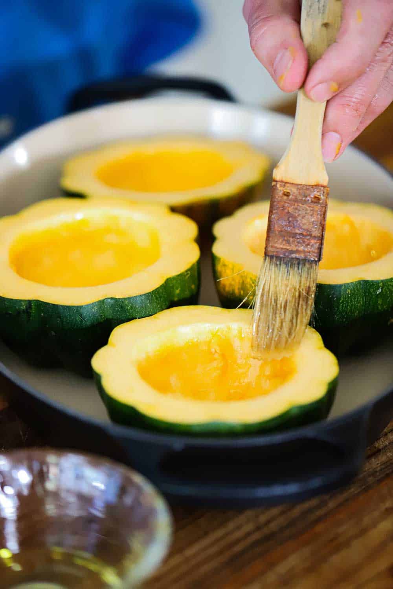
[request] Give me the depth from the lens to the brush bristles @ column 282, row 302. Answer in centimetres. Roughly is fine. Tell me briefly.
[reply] Somewhere near 49 cm.
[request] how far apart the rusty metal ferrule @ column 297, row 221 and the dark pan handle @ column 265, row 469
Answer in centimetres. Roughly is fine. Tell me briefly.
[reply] Roughly 12 cm in a straight line.
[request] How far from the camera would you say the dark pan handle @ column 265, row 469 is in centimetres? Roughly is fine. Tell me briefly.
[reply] About 42 cm.
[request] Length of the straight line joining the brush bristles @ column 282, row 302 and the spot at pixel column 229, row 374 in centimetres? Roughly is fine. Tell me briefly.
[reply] Estimated: 5 cm.
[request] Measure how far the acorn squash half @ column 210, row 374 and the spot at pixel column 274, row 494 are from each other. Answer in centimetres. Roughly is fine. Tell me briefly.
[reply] 10 cm or so.
